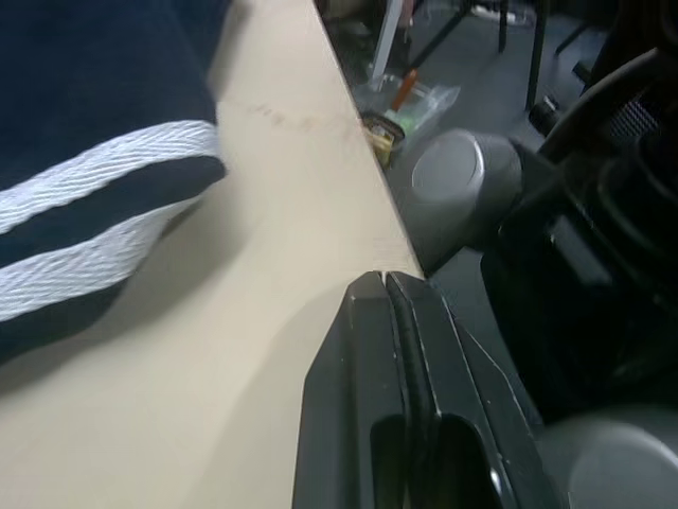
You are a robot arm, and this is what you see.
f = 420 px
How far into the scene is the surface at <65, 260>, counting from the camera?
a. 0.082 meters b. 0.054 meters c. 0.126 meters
a
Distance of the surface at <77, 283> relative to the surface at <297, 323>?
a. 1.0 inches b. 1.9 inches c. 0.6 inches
b
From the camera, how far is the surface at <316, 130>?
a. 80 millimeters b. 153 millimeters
b
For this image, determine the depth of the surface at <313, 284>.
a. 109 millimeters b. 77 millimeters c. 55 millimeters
a
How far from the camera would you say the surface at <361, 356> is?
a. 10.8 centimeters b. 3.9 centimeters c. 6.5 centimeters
c
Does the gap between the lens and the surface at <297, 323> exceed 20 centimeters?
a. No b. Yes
a
